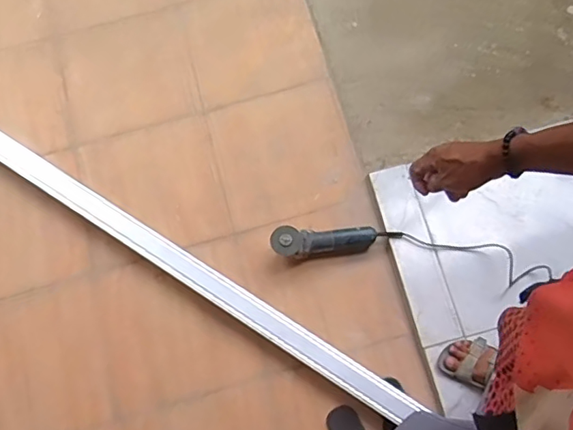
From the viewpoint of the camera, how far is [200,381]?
135.2 centimetres

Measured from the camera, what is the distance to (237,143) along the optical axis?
155.6cm

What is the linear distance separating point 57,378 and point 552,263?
128.1cm

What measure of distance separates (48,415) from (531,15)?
173.0cm

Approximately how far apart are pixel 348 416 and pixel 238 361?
304mm

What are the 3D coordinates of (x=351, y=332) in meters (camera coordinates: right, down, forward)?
(0.164, 0.297, 1.339)

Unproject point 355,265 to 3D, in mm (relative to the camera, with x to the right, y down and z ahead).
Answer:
(179, 132, 1387)

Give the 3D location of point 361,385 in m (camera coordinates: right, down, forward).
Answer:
(0.179, 0.405, 1.251)

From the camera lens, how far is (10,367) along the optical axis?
4.629ft

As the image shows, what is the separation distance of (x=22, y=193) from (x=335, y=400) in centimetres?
99.7

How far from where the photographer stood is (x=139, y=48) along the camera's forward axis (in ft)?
5.218

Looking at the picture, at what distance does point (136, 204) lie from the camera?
147.7cm

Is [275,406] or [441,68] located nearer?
[275,406]

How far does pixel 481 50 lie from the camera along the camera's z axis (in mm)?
1574

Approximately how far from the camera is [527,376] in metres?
0.440

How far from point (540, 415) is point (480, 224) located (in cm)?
100.9

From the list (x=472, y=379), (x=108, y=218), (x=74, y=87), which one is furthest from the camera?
(x=74, y=87)

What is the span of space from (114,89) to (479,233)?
1.089 meters

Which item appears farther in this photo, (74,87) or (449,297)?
(74,87)

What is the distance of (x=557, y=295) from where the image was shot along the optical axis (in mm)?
428

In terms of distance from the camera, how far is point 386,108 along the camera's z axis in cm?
155.9

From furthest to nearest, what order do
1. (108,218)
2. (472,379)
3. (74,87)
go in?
(74,87), (108,218), (472,379)

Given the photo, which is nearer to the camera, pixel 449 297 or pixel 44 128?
pixel 449 297
